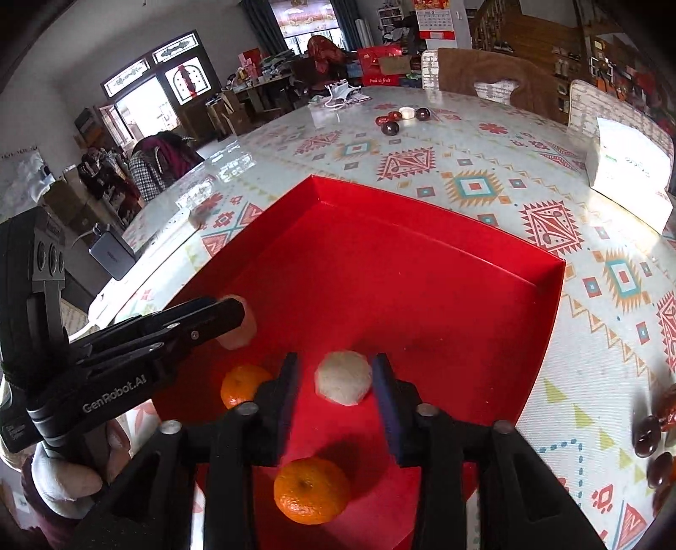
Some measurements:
In the depth comparison of pixel (168, 104) and pixel (440, 281), the closer one is pixel (440, 281).
Pixel (440, 281) and pixel (168, 104) sit about 5.422 m from each other.
The distance separating pixel (237, 389) and pixel (453, 397) is roughly 0.123 m.
Measured point to point, pixel (477, 144) and pixel (527, 239) are 0.197 m apart.
The range from the camera to pixel (527, 239) is 0.175 m.
